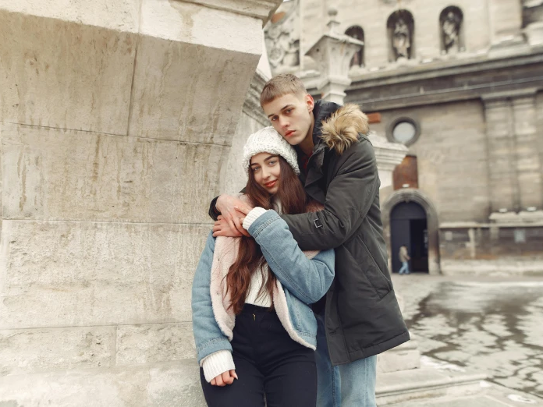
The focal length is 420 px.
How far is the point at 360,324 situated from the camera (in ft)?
4.53

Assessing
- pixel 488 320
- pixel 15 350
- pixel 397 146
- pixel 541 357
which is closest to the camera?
pixel 15 350

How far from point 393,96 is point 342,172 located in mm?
15595

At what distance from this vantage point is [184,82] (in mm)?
1756

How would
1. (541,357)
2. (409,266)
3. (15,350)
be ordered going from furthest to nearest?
(409,266), (541,357), (15,350)

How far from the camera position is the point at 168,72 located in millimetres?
1710

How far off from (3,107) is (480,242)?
1516 cm

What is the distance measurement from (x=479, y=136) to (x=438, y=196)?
2.56 meters

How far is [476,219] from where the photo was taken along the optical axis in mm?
14778

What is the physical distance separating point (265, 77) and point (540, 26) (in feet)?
52.1

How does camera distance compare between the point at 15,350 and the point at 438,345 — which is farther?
the point at 438,345

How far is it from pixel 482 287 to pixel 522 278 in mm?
3290

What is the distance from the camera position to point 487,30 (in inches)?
598

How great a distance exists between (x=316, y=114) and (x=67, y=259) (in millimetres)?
1223

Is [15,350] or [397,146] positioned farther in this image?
[397,146]

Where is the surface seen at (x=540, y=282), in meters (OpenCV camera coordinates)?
(7.32, 2.16, 11.51)

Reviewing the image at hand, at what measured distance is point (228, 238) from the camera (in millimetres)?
1429

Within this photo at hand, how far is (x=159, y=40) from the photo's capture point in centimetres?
160

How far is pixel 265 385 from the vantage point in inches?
51.8

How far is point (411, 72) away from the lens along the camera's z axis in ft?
51.1

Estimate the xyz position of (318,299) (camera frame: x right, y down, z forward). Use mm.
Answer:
(156, 319, 1398)

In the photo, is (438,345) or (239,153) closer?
(239,153)

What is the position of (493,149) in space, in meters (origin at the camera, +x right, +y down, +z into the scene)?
(7.78, -1.90, 14.81)
